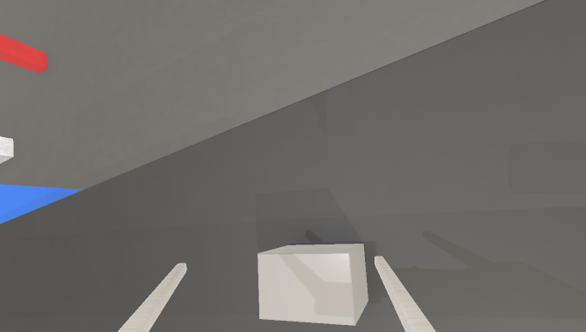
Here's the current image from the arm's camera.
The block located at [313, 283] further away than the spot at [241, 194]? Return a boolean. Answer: false
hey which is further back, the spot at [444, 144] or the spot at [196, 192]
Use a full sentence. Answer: When the spot at [444, 144] and the spot at [196, 192] are compared by camera distance, the farther is the spot at [196, 192].
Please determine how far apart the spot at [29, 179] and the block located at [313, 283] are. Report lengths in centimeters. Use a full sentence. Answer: A string stretched from the spot at [29, 179] to the block located at [313, 283] would measure 247.1 cm.
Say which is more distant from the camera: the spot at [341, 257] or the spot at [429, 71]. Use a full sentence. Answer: Comparing how far the spot at [341, 257] and the spot at [429, 71] are from the camera, the farther is the spot at [429, 71].
